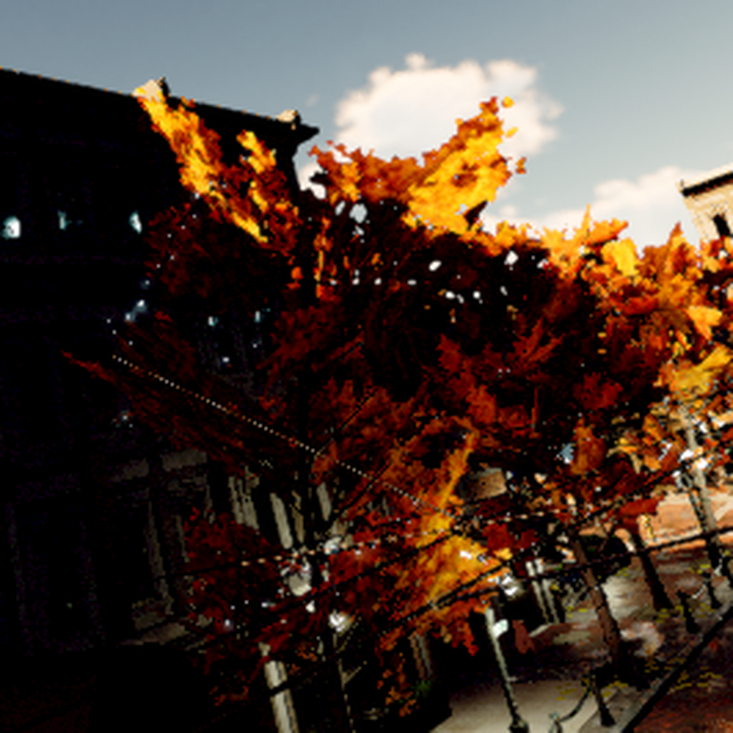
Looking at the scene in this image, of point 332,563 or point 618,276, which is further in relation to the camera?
point 618,276

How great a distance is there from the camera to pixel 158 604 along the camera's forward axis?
16.7m

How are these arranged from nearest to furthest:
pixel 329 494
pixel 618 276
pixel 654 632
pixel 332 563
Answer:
pixel 332 563 < pixel 329 494 < pixel 654 632 < pixel 618 276

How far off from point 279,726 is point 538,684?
7.18 meters

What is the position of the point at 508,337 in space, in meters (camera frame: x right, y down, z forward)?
(3.09, -0.90, 21.47)

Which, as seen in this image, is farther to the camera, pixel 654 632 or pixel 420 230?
pixel 654 632

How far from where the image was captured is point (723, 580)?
2899 cm

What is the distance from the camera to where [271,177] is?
12.6 meters

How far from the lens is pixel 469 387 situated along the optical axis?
2150 centimetres

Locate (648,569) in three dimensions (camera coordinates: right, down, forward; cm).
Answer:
(716, 489, 2697)

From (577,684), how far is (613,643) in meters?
1.19

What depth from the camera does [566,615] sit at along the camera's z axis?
2882cm

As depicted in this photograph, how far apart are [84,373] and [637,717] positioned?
12.2m

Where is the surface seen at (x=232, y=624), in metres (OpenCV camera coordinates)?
(-2.02, 3.48, 13.53)

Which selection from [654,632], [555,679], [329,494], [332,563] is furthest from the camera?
[654,632]

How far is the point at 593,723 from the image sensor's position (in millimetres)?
19566

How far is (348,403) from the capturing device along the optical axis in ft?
52.2

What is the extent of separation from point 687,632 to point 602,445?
222 inches

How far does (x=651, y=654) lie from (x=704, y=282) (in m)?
13.1

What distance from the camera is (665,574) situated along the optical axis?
1240 inches

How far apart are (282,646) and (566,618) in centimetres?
1690

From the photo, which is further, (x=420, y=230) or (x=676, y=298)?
(x=676, y=298)

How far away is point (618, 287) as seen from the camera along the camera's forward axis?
30296 mm
